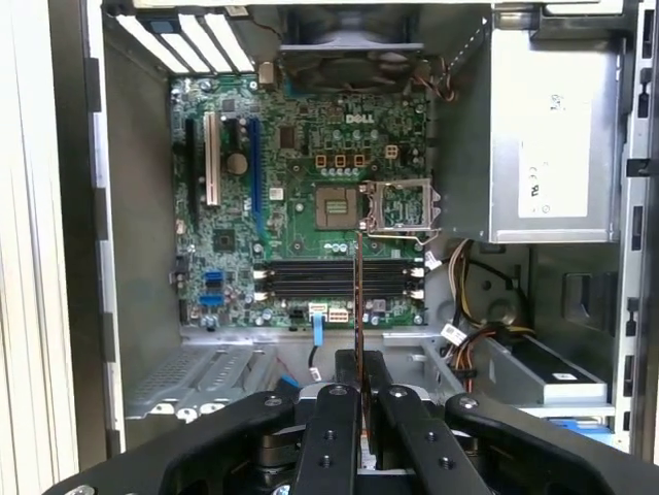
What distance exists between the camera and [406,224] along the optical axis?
1.282 ft

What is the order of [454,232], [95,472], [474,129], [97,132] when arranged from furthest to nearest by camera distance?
[454,232] > [474,129] > [97,132] > [95,472]

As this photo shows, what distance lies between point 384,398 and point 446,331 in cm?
28.6

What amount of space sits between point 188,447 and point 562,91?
0.895 feet

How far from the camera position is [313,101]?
387 mm

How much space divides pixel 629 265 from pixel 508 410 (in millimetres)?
199

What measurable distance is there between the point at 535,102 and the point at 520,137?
0.075ft

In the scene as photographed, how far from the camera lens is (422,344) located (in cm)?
40.3

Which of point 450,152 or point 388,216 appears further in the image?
point 388,216

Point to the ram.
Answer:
(357, 293)

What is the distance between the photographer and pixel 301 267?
396 millimetres

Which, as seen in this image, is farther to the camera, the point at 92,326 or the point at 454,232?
the point at 454,232

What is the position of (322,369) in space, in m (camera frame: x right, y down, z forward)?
(-0.008, 0.122, 0.423)

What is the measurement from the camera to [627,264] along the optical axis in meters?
0.246

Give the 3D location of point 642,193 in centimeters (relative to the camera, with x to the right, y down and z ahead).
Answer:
(18.7, -3.5, 24.1)

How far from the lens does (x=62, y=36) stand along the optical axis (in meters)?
0.232

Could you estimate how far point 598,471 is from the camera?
77mm

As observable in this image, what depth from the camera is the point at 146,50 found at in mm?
328
